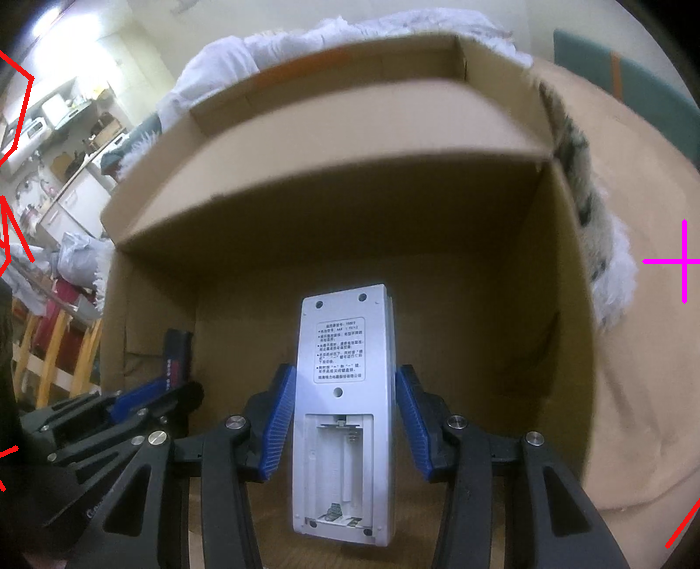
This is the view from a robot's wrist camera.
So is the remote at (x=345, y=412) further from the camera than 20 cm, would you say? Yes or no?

no

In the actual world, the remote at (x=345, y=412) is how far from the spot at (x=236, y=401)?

approx 14.4 cm

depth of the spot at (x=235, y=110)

It's about 21.0 cm away.

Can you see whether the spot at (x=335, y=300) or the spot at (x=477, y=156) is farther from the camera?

It would be the spot at (x=335, y=300).

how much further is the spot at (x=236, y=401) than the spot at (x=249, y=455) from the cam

14.0 cm.

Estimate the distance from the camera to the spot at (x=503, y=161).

Maybe 8.4 cm.

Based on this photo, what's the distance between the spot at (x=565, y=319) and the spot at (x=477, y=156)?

Approximately 7.5 cm.

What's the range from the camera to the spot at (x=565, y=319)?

Approximately 8.4 cm.

